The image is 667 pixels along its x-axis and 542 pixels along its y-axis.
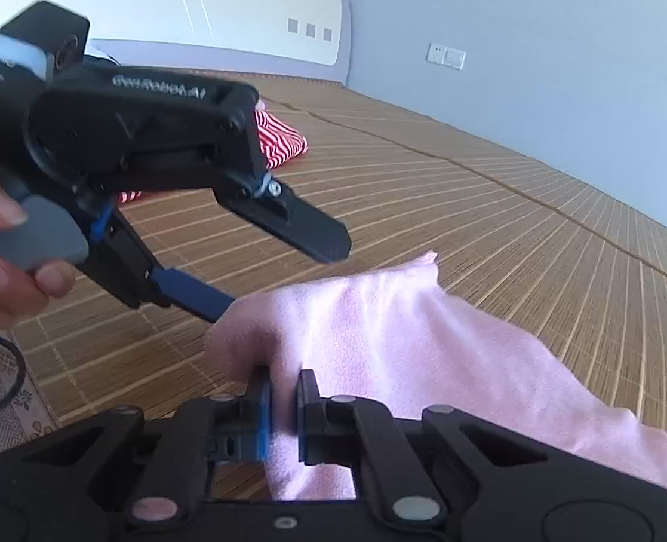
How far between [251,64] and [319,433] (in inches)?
68.75

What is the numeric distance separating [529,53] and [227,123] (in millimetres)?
1829

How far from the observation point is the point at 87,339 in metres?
0.23

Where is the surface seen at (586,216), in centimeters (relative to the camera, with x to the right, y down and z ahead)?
(56.8, -12.0, 87.7)

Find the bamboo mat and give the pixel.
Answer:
(496, 218)

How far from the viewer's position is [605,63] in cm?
134.8

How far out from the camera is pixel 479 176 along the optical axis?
34.50 inches

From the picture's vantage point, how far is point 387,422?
91 mm

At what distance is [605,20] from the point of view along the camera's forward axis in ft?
4.21

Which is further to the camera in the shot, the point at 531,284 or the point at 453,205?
the point at 453,205

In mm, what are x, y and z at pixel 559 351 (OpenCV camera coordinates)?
(191, 66, 335)

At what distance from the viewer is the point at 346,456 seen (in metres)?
0.10

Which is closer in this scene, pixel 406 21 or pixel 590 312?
pixel 590 312

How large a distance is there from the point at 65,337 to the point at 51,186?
114mm

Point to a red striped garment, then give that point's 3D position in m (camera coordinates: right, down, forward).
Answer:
(278,140), at (-0.074, -0.181, 0.597)

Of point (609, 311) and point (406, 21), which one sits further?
point (406, 21)

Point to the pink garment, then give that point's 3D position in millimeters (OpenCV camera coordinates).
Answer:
[454,343], at (80, 47, 283)

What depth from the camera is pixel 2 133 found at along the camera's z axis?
0.14 meters

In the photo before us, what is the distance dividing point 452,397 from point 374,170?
1.608 feet

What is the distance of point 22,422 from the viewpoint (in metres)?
0.17
